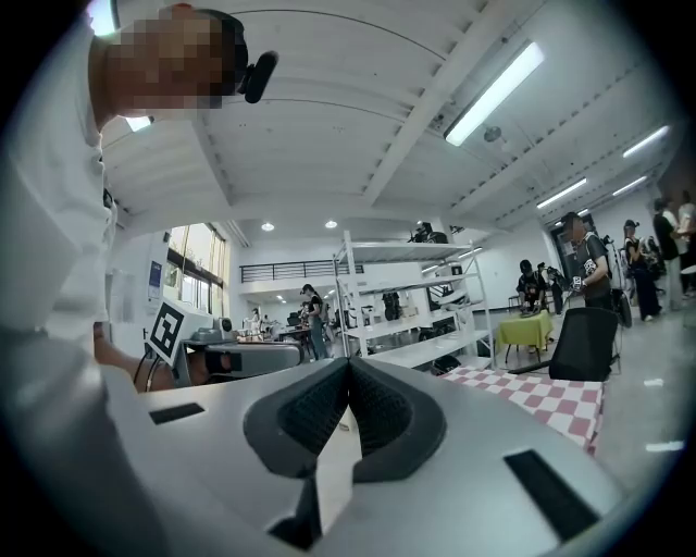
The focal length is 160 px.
The surface at (236, 250) closer than the surface at (406, 338)? Write 1 for yes and 0 for no. 0
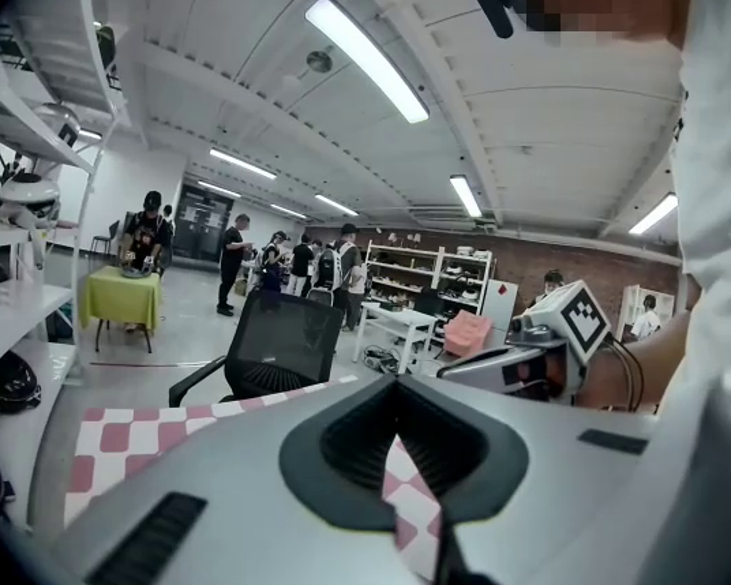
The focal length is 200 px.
The surface at (232, 270) closer than the surface at (509, 180)? Write 1 for yes and 0 for no. 0
